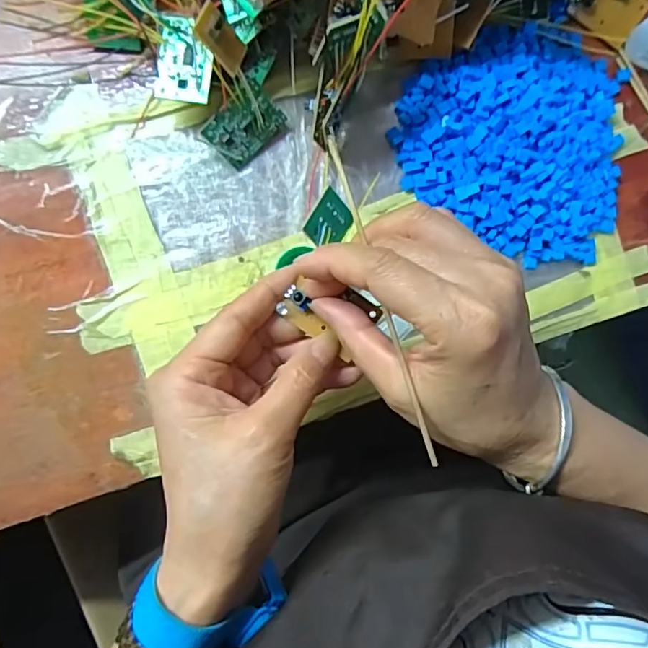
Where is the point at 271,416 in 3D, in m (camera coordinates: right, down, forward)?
(-0.021, 0.037, 0.213)

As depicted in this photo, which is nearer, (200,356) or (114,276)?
(200,356)

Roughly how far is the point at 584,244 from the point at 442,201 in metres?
0.099

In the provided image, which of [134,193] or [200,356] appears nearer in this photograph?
[200,356]

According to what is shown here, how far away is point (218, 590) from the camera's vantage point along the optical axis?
0.208 m

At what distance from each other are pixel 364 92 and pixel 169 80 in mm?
117

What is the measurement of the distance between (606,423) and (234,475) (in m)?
0.175

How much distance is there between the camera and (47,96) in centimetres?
32.1

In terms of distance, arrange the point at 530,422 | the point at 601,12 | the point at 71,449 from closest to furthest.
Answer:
the point at 530,422, the point at 71,449, the point at 601,12

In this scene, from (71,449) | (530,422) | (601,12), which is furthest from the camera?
(601,12)

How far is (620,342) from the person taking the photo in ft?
3.412

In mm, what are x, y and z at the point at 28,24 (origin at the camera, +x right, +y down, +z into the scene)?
(-173, -176, 326)

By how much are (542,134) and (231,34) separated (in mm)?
187

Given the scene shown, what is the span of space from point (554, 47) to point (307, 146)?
172 mm

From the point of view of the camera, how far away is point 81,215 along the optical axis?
31.7 cm

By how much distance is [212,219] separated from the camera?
0.321 metres

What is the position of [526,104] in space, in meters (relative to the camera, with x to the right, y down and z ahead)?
(0.122, -0.132, 0.315)

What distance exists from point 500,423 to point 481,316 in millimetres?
52

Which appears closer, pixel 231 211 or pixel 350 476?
pixel 231 211

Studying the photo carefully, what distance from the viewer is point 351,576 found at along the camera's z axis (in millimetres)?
229

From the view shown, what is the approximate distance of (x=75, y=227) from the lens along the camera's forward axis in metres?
0.317

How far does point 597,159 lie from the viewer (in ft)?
1.095

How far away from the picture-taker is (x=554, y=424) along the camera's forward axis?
225 mm
